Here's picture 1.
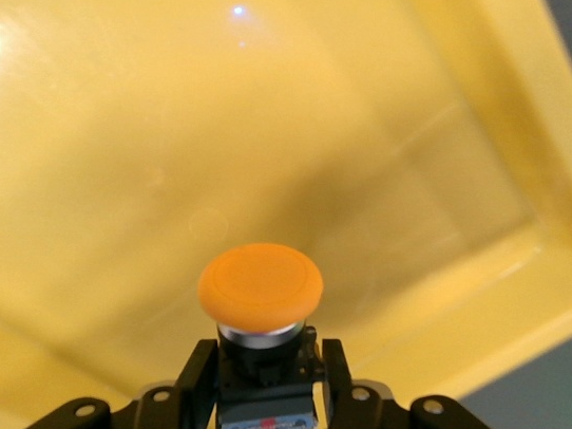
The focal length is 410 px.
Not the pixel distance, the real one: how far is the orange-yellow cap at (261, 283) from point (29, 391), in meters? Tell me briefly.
~0.135 meters
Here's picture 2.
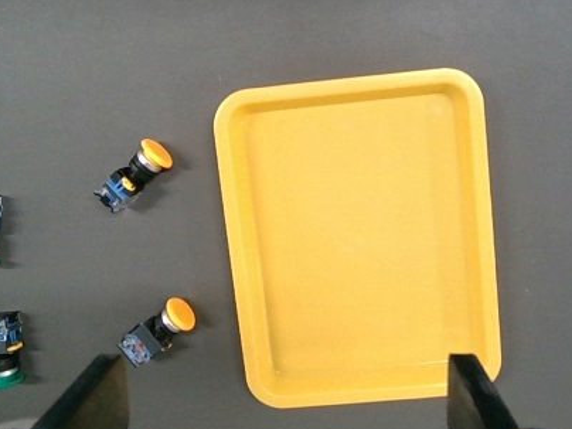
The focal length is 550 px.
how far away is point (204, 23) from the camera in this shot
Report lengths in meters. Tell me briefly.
About 0.559 meters from the camera.
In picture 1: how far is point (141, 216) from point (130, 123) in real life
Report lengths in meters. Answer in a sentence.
I'd say 0.038 meters.
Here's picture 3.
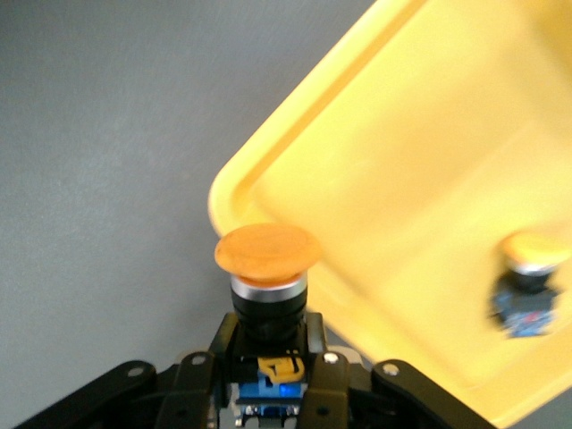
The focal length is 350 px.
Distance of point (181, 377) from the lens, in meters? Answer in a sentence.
That's 0.106 meters.
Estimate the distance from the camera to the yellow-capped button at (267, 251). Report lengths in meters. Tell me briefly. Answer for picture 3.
0.126 meters.
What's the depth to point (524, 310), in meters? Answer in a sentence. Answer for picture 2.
It's about 0.572 meters away.
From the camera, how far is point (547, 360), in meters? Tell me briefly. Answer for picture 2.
Estimated at 0.578 meters.
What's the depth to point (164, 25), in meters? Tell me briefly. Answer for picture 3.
0.220 meters from the camera.
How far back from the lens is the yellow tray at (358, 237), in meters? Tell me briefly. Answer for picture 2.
Approximately 0.577 meters.
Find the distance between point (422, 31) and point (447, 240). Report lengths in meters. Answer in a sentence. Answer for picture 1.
I'd say 0.089 meters.
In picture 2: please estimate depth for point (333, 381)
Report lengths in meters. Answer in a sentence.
It's about 0.596 meters away.
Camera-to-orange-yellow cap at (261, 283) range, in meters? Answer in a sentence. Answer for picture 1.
It's 0.130 meters away.
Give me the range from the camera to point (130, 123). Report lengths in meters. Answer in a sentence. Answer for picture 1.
It's roughly 0.149 meters from the lens.
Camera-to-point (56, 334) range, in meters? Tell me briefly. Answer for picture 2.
Depth: 0.630 meters.
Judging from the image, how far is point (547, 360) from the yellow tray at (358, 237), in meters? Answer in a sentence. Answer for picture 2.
I'd say 0.241 meters.
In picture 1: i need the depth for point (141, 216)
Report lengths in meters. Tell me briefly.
Around 0.166 meters.
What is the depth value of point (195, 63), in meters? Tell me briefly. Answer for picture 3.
Somewhere near 0.228 meters.
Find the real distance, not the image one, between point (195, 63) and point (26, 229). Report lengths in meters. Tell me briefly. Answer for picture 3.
Looks like 0.182 meters.
